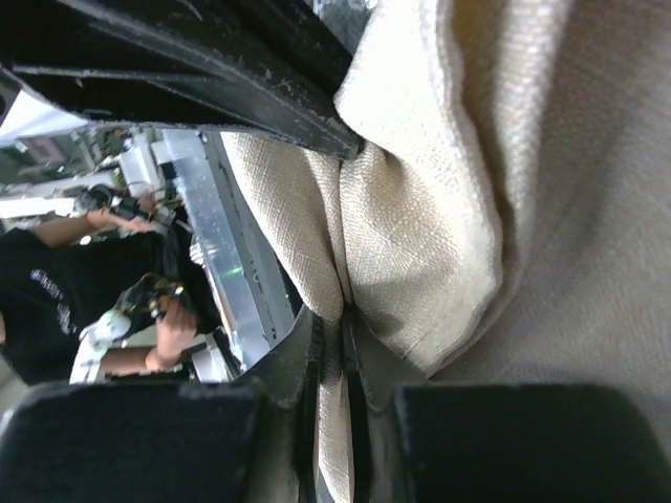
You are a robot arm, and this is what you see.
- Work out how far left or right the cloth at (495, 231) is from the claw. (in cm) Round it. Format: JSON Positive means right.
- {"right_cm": 3}
